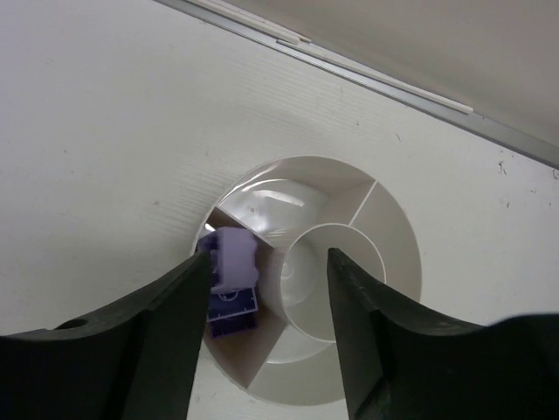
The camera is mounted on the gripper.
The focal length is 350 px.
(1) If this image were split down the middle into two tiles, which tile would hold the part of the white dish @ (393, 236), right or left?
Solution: Right.
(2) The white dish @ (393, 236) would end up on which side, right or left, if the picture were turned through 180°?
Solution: Left.
